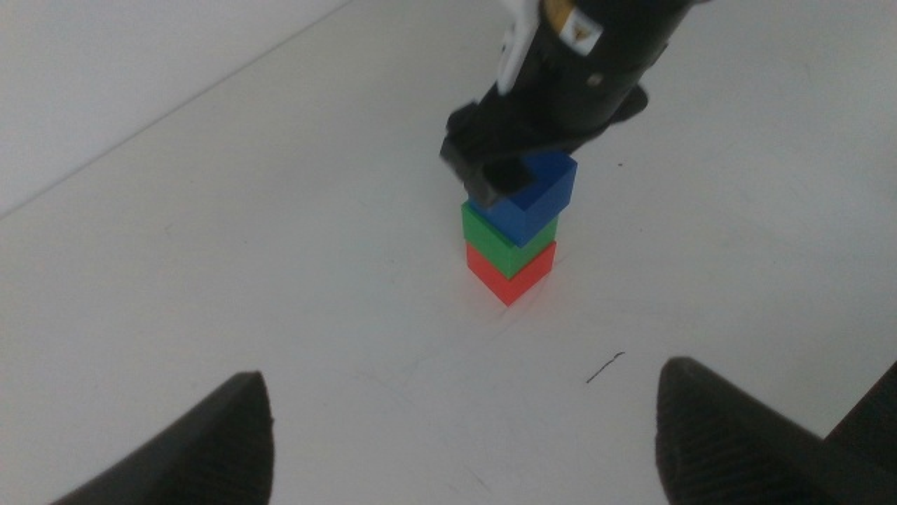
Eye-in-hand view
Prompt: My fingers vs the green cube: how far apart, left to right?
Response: right: 0.038 m

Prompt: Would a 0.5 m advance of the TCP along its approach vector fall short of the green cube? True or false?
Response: false

